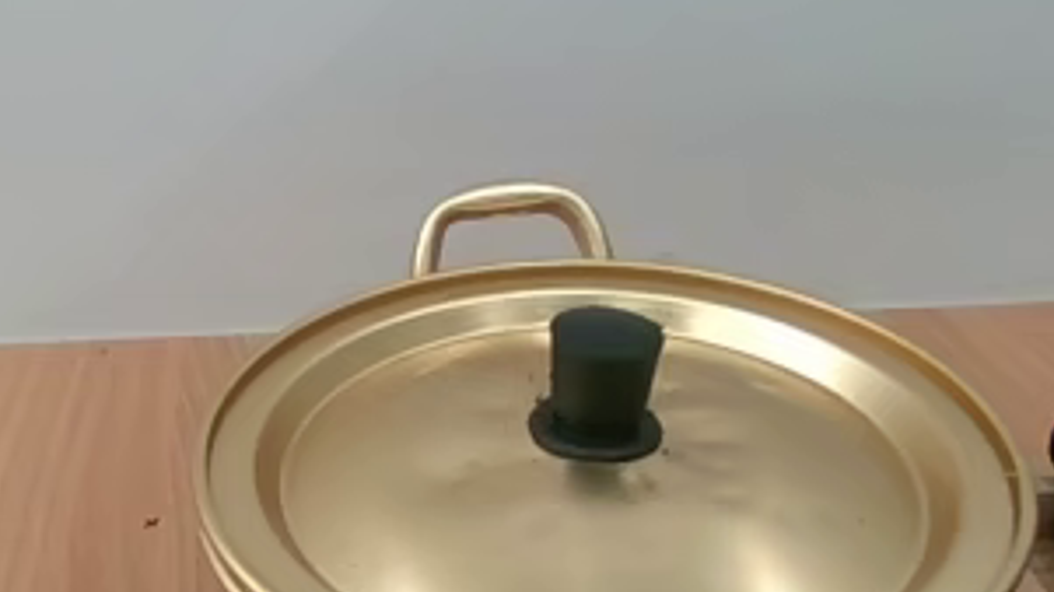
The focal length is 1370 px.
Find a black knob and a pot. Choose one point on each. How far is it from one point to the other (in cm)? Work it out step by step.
Black knob: pixel (597, 415), depth ~ 27.5 cm
Pot: pixel (611, 551), depth ~ 25.6 cm
Gap across the image ~ 2.6 cm
Depth gap = 27.5 - 25.6 = 1.9 cm
Straight-line distance = sqrt(gap across the image**2 + depth gap**2) = sqrt(2.6**2 + 1.9**2) = 3.2 cm
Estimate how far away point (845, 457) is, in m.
0.287
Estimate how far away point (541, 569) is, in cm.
25.3
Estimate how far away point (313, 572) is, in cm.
26.3
